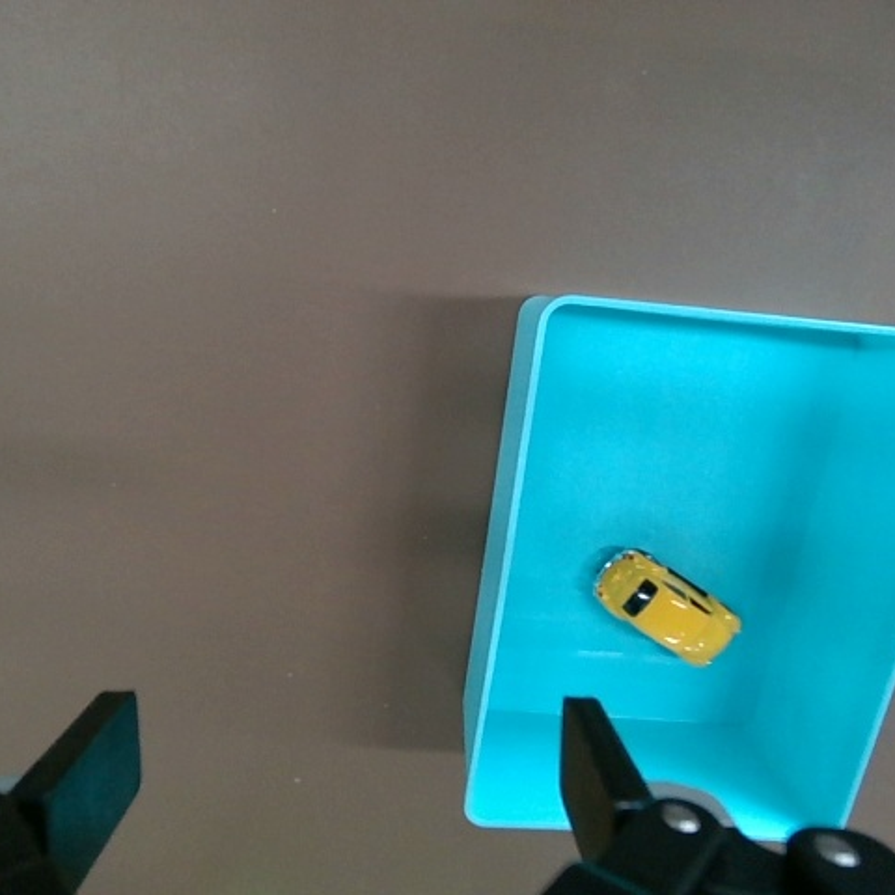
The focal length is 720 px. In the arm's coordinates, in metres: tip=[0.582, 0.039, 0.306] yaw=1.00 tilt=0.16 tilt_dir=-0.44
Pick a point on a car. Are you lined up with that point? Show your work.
Car: pixel (664, 608)
Where the gripper would land: (371, 412)
Offset right in the picture ≈ 0.191 m
Offset up in the picture ≈ -0.128 m
Picture right, in the arm's axes = (cos(yaw), sin(yaw)) = (cos(1.00), sin(1.00)) = (0.540, 0.841)
Picture up, in the arm's axes = (-sin(yaw), cos(yaw)) = (-0.841, 0.540)
Move = offset right × picture right + offset up × picture up = 0.191 × (0.540, 0.841) + (-0.128) × (-0.841, 0.540) = (0.211, 0.092) m
Goal = tip + move = (0.582, 0.039) + (0.211, 0.092) = (0.793, 0.131) m
Length of the move = √(0.211² + 0.092²) = 0.230 m
Lined up (within 0.02 m)? 0.230 ≥ 0.02, so no
